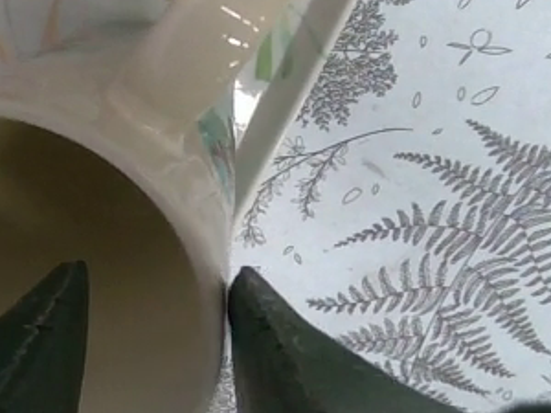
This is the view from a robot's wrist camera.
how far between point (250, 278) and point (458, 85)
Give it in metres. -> 0.164 m
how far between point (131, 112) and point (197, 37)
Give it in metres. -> 0.019 m
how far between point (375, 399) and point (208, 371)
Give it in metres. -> 0.070 m
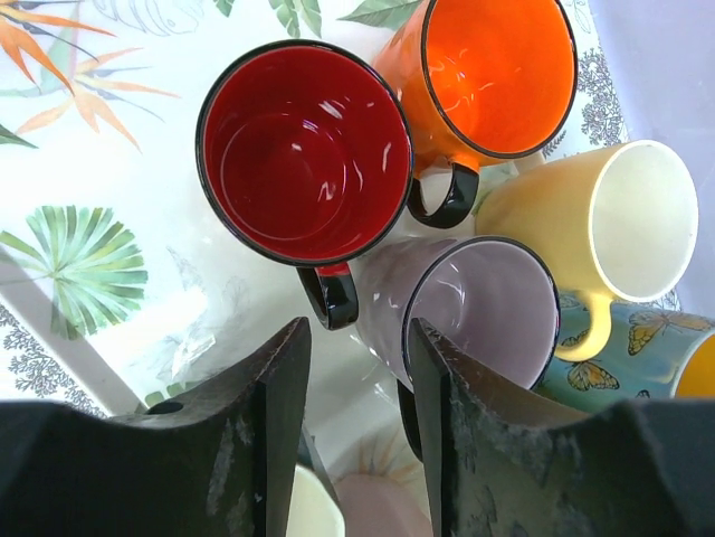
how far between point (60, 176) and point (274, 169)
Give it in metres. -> 0.108 m
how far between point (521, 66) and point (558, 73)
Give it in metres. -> 0.024 m
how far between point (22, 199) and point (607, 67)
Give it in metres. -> 0.399 m
